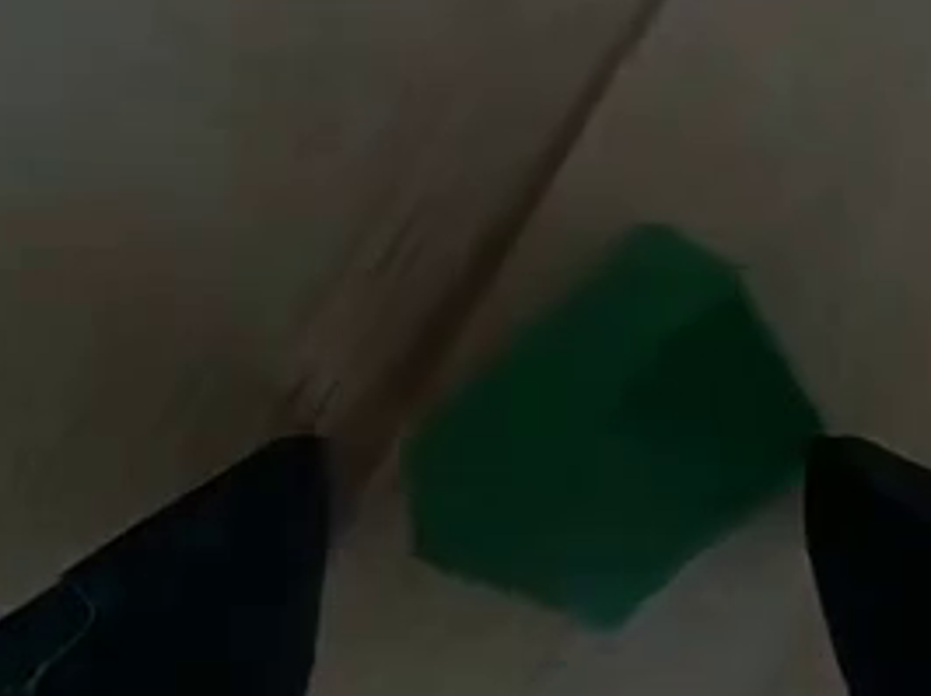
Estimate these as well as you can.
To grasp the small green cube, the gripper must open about four centimetres.
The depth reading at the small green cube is eleven centimetres.
